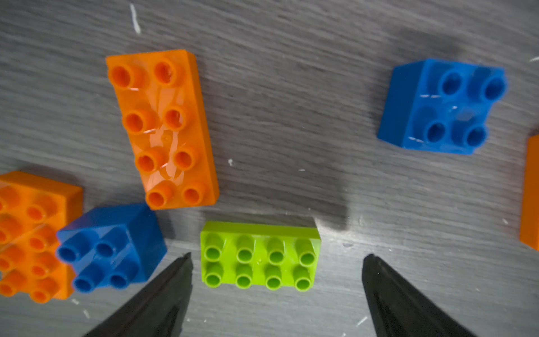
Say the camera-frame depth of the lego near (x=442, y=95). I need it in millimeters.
About 69 millimetres.

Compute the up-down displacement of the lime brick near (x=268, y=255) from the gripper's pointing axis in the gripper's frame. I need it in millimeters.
Up: 6 millimetres.

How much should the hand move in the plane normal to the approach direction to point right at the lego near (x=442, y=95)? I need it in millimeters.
Right: 61 millimetres / up: 78 millimetres.

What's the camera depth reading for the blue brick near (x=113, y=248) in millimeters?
About 79 millimetres.

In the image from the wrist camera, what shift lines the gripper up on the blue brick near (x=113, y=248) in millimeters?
Left: 68 millimetres / up: 22 millimetres.

